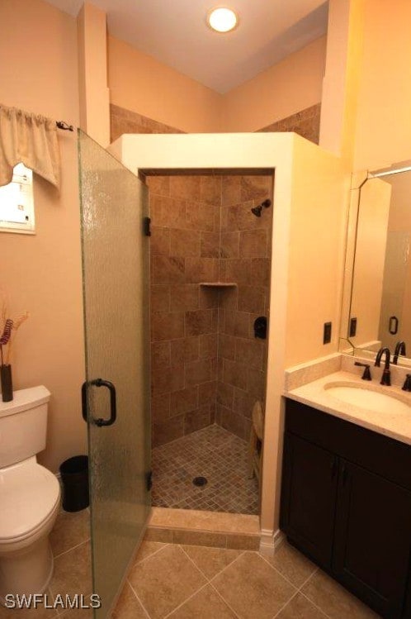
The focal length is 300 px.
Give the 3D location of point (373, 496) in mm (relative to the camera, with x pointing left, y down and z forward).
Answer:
(-729, 810, 1285)

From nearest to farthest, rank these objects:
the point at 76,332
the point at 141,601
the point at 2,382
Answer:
the point at 141,601
the point at 2,382
the point at 76,332

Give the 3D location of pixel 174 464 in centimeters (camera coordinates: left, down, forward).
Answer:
(25, 126, 241)

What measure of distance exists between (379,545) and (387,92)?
91.2 inches

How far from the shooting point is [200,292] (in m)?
2.77

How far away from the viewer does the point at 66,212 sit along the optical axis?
195 cm

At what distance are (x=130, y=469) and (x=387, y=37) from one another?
9.07 ft

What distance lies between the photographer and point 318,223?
1.64 m

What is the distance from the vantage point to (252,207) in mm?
2564

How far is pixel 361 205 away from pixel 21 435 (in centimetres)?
242

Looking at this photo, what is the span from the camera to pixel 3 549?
1229mm

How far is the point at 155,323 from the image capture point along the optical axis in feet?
8.27

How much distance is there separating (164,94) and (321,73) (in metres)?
1.16

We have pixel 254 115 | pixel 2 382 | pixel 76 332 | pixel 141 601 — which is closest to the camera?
pixel 141 601

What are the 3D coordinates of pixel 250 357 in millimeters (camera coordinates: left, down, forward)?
(-407, 433, 2680)

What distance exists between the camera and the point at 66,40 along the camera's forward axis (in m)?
1.85

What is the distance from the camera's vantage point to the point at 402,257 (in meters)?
1.66

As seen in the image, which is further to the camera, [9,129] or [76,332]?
[76,332]

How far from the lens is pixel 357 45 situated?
5.69 ft

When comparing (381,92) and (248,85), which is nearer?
(381,92)

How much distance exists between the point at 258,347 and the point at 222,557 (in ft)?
4.82

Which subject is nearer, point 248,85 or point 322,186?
point 322,186

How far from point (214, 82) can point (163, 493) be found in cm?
326
